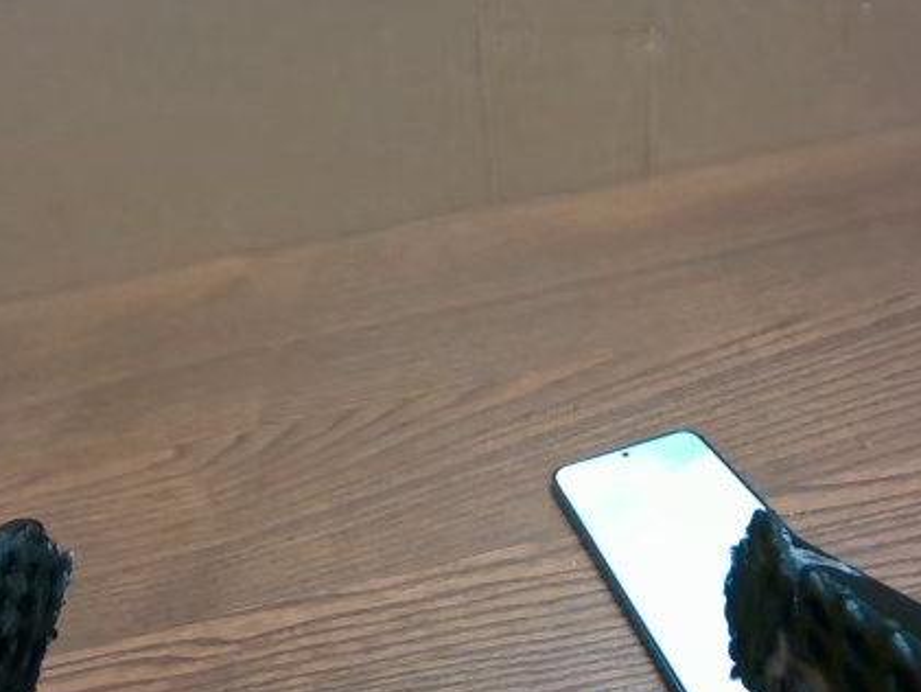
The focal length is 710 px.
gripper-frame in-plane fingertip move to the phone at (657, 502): 0.109 metres to the right, 0.136 metres down
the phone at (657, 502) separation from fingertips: 0.241 metres
